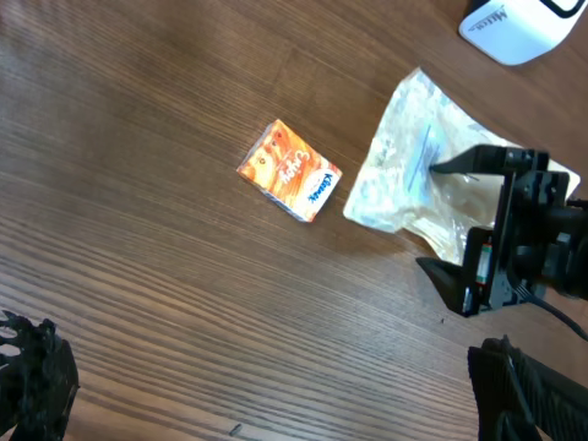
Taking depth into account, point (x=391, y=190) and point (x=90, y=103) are 10.8in apart.
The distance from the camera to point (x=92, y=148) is 11.6in.
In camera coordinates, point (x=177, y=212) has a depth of 12.6in.
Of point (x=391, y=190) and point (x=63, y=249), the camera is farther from point (x=391, y=190).
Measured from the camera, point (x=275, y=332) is 14.1in away.
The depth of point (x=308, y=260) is 14.4in.
